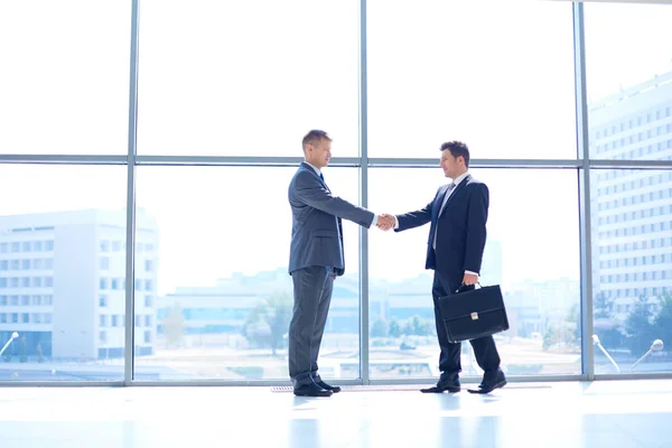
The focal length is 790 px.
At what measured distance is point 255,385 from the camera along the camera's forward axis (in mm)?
4852

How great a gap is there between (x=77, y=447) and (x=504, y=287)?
309 centimetres

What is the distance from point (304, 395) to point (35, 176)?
7.14ft

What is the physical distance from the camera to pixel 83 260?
4859 millimetres

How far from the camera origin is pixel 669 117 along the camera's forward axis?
5211mm

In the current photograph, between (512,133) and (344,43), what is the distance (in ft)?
4.03

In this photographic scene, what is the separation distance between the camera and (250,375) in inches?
193

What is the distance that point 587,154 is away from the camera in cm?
503

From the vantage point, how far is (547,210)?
16.8 ft

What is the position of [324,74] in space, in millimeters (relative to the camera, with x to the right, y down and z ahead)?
(-75, -955, 5035)

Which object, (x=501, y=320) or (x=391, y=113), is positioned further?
(x=391, y=113)

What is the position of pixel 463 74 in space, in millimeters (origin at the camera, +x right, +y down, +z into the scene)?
(825, -970, 5113)

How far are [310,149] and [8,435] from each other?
87.4 inches

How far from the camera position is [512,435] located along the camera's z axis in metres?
2.93

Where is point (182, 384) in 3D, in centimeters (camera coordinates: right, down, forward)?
(-94, 98, 483)

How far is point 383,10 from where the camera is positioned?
504 cm

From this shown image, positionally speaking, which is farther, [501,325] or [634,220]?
[634,220]

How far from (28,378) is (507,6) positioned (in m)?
3.86

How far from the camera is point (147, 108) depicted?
4906 millimetres

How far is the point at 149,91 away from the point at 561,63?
266 centimetres

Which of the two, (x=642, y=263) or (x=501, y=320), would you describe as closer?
(x=501, y=320)
